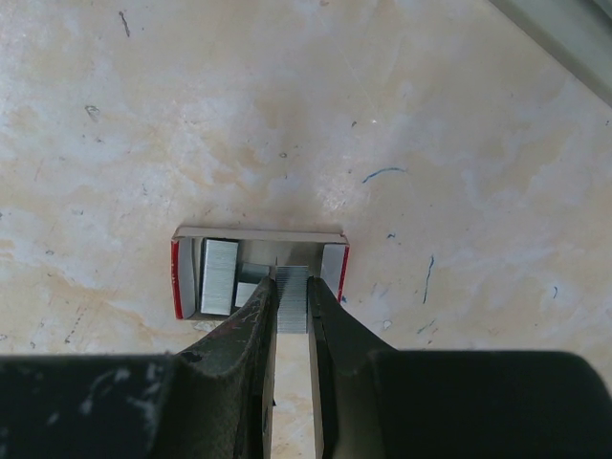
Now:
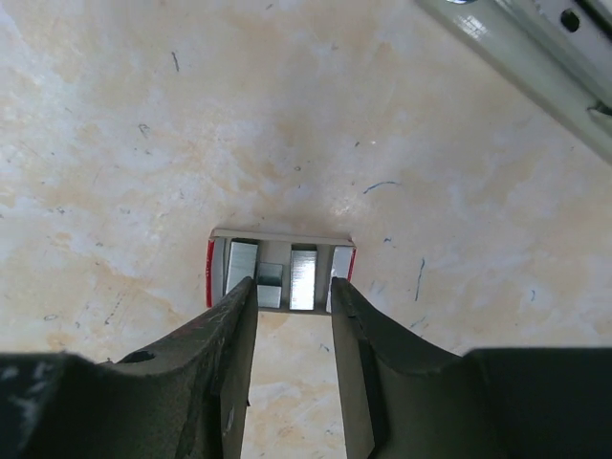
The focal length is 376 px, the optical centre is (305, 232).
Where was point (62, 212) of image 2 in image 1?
[1, 216]
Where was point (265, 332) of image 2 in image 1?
hidden
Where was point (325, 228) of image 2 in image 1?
[318, 224]
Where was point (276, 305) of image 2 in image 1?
hidden
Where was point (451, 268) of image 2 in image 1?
[464, 265]
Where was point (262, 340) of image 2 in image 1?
hidden
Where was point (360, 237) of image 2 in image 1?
[360, 234]
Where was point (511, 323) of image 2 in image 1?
[530, 324]
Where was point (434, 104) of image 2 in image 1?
[446, 72]
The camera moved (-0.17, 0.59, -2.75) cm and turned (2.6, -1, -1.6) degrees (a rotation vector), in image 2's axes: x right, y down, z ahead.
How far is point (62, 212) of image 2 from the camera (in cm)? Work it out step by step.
In image 1: (1, 216)
Lens distortion: small
Corrected for the turn = (1, 216) rotated by (-2.6, 1, 1.6) degrees = (12, 225)
Shift in x = 12 - 62 = -50 px
Pixels from centre = 12 - 305 = -293 px
Depth = (focal length × move right - pixels from centre × move ahead) / shift = (376 × (-0.17) - (-293) × (-2.75)) / (-50) = (-63.92 - 805.75) / (-50) = -869.67 / (-50) = 17.4 cm
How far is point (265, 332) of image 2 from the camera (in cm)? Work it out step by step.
In image 1: hidden, so can't triangulate
Depth ≈ 19.8 cm
